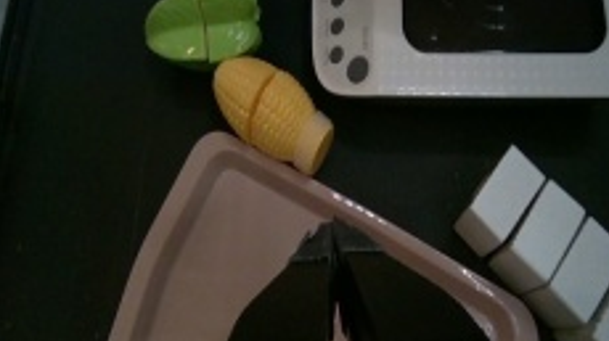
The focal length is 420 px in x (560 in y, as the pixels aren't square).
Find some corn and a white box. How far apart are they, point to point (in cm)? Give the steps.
Corn: pixel (266, 107), depth ~ 24.2 cm
White box: pixel (509, 191), depth ~ 21.0 cm
Difference in the image plane ~ 13.2 cm
Depth difference = 24.2 - 21.0 = 3.2 cm
Distance = sqrt(difference in the image plane**2 + depth difference**2) = sqrt(13.2**2 + 3.2**2) = 13.6 cm
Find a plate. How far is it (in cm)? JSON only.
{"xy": [234, 218], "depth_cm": 25.8}
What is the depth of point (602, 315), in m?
0.194
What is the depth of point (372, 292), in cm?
9.5
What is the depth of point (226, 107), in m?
0.252
